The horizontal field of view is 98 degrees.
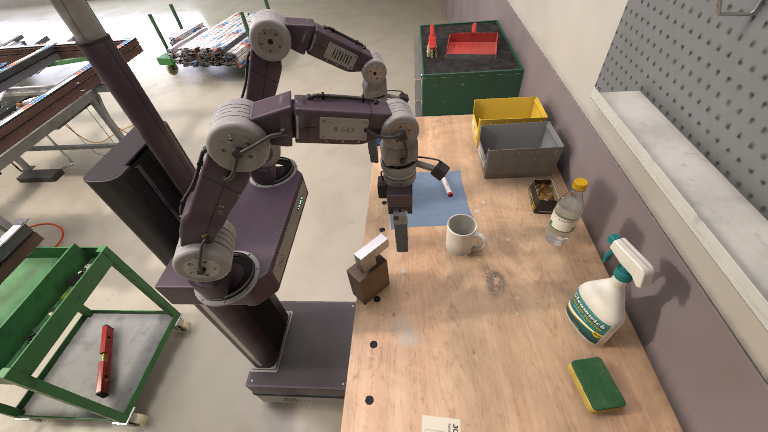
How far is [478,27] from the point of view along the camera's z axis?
1946 millimetres

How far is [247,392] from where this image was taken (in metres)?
1.582

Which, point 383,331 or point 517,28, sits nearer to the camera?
point 383,331

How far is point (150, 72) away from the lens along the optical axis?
4.418 meters

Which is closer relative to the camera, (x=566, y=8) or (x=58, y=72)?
(x=566, y=8)

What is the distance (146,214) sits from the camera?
75.1 centimetres

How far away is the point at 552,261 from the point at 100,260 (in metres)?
1.623

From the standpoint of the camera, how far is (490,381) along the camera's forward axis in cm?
72.2

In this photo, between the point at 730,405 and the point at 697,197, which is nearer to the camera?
the point at 697,197

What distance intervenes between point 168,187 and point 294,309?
93.9 cm

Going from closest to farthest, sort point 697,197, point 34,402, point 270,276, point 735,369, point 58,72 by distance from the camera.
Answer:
point 697,197
point 735,369
point 270,276
point 34,402
point 58,72

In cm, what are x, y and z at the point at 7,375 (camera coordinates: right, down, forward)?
(-113.4, 48.0, 101.1)

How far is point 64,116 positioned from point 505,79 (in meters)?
2.819

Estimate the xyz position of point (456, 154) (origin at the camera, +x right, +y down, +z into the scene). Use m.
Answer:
(0.275, -0.234, 1.275)

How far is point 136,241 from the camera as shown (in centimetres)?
231.8

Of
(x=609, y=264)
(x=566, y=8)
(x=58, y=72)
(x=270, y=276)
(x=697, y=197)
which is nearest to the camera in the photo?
(x=697, y=197)

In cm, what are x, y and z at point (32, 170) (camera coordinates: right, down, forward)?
(-308.2, -39.9, 294.2)

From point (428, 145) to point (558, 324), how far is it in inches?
31.19

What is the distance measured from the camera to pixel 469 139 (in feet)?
4.377

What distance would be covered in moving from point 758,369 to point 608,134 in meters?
0.586

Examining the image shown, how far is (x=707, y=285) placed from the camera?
59.0cm

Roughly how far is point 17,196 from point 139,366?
2.406 meters

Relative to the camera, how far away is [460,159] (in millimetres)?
1252
